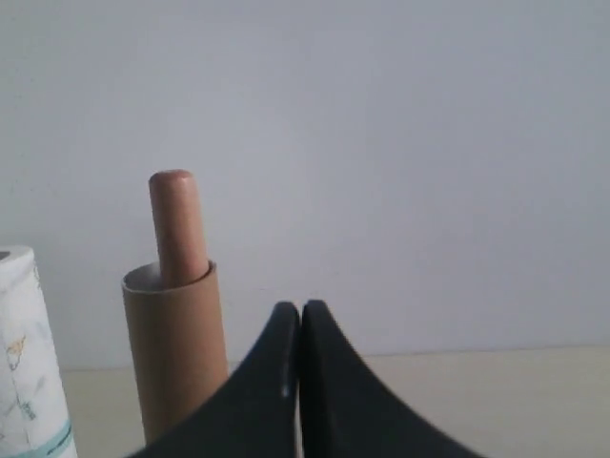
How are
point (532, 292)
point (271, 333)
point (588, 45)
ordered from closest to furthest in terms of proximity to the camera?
point (271, 333)
point (588, 45)
point (532, 292)

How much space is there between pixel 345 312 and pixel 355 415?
0.593m

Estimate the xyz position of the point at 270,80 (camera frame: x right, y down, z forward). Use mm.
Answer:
(-41, -157, 575)

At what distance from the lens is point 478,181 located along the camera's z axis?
597mm

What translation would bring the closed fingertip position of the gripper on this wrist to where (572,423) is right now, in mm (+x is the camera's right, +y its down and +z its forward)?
(271, 183, 356)

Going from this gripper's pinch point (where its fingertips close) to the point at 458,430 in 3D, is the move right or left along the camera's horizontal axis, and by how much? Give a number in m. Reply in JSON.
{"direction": "right", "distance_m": 0.159}

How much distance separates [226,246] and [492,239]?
350 millimetres

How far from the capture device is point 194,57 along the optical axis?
572mm

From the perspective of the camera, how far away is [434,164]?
594 mm

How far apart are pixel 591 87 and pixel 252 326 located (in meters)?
0.526

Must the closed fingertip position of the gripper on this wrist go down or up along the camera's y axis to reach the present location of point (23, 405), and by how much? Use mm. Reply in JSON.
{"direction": "down", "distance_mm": 134}

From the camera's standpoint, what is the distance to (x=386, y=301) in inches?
25.32

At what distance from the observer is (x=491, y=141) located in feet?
1.916

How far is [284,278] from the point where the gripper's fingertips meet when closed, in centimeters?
52.5

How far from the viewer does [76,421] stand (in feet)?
1.867

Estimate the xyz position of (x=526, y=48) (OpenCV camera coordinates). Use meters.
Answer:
(0.261, -0.188, 0.556)

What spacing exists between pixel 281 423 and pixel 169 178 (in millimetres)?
191

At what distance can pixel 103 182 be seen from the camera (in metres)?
0.616

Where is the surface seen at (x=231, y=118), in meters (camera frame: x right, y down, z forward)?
(-0.090, -0.113, 0.588)

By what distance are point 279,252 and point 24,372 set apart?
31.8cm

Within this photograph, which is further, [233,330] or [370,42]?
[233,330]

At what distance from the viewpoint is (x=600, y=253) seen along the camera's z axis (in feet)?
2.015

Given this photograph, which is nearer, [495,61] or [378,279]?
[495,61]

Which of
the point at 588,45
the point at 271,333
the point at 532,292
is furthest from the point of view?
the point at 532,292

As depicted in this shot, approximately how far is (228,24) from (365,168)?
0.240 meters

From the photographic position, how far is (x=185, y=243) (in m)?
0.244

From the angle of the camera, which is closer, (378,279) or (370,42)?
(370,42)
